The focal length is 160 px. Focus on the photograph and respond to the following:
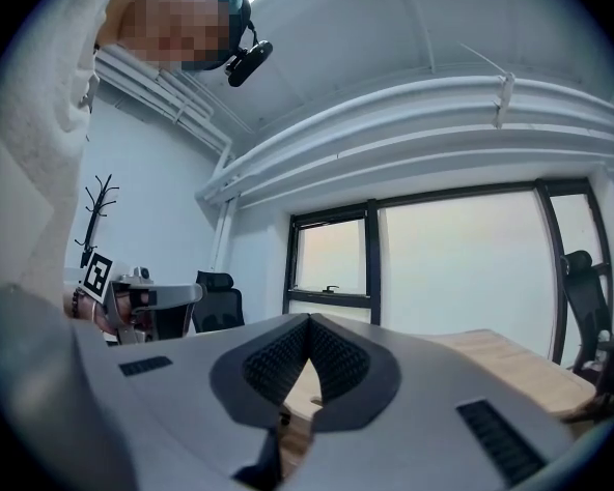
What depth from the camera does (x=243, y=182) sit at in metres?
1.513

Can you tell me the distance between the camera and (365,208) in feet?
4.490

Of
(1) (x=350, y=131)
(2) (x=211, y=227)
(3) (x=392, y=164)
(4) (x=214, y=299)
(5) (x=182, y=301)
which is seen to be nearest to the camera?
(5) (x=182, y=301)

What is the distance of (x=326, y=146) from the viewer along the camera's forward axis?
1.008m

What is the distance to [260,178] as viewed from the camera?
142.0 centimetres

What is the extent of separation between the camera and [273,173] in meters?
1.345

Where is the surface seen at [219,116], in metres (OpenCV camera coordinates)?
(-1.348, -1.924, 1.741)

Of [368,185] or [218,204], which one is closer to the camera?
[368,185]

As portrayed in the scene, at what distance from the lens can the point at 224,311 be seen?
1179 millimetres

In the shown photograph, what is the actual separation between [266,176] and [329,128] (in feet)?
2.384

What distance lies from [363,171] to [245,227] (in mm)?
1495

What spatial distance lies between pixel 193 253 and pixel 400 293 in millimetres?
2359

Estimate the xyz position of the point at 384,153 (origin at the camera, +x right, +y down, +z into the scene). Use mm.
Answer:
(615, -725, 1043)

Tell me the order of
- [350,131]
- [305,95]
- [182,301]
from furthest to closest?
1. [305,95]
2. [350,131]
3. [182,301]

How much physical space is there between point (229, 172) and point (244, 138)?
4.488 ft

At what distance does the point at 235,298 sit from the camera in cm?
134.7

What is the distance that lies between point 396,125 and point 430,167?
39.8 centimetres

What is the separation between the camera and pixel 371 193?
1231 millimetres

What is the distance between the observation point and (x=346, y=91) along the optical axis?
4.315 feet

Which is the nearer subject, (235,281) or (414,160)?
(414,160)

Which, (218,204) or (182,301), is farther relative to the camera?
(218,204)

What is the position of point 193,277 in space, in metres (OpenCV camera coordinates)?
(-1.478, 0.430, 1.783)

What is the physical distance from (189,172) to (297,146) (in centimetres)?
163.1
